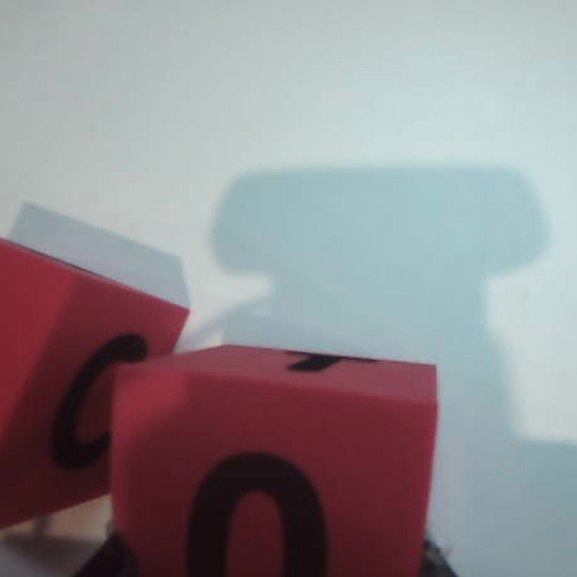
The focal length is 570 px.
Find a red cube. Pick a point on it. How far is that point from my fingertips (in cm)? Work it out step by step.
Where the fingertips would meet: at (275, 526), depth ≈ 9.6 cm
Red cube: at (273, 469), depth ≈ 8.5 cm
Forward = object depth − fingertip depth = 8.5 − 9.6 = -1.1 cm
Right of the fingertips ≈ 0.1 cm
Down from the fingertips ≈ -1.2 cm
Straight-line distance = √(forward² + right² + down²) = √((-1.1)² + 0.1² + (-1.2)²) = 1.6 cm
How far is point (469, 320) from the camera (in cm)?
13.9
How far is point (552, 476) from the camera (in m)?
0.131
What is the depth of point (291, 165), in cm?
15.3
